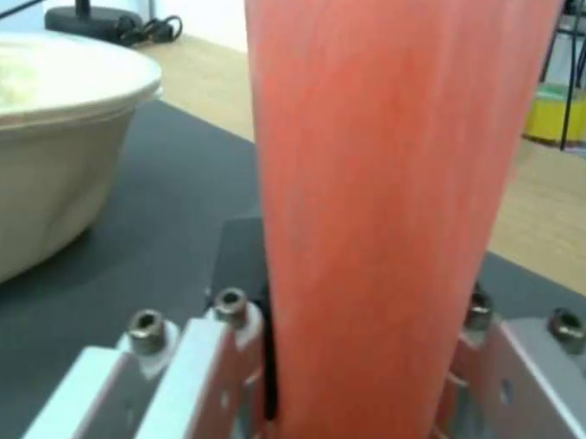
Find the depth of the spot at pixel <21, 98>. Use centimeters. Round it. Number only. 25
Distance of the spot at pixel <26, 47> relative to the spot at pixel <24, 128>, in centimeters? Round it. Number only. 13
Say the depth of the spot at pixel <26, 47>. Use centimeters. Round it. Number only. 25
